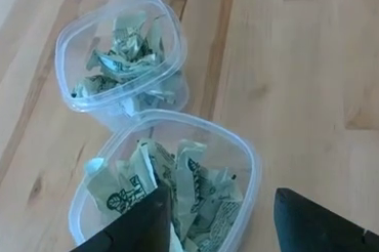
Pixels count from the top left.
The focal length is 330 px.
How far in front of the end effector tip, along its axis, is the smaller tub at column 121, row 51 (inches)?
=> ~5.0 inches
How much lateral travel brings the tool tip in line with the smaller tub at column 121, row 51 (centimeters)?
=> Left by 5.8 centimeters
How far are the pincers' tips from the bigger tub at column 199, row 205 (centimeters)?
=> ~6.2 centimeters
